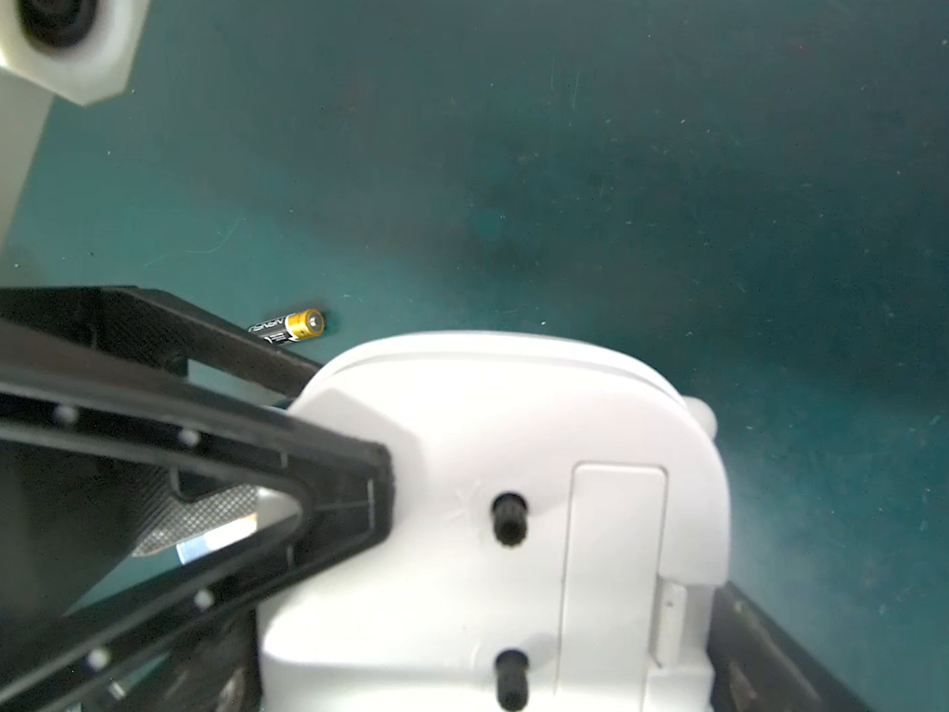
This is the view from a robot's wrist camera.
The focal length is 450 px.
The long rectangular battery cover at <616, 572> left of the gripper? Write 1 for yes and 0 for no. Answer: 0
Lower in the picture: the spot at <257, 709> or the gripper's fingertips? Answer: the spot at <257, 709>
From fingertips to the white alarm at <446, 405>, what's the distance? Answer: roughly 0.046 m
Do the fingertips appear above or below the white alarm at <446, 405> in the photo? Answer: below
